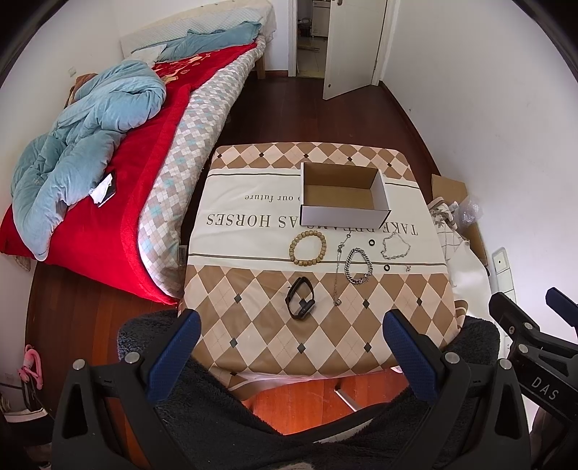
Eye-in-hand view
1. is the point at [251, 278] nearer to camera compared to the point at [330, 114]
Return a boolean.
true
2. Looking at this photo, what's the depth of the point at [238, 377]? (in cm)
35.7
3. Okay, the point at [149, 162] versus the point at [370, 144]: which one's closer to the camera?
point at [149, 162]
4. Quick one: depth of the point at [417, 88]? (in cm)
114.4
5. Calculate the distance from the point at [234, 226] to the point at [370, 144]. (in cm)
120.1
6. What's the range from the camera to the point at [234, 226]? (in cm)
46.9
7. Distance of the point at [330, 114] relative to the point at [149, 162]? (in cm)
138.0
8. What's the 3D distance the point at [251, 278] to the point at [417, 88]? (in cm)
176.1
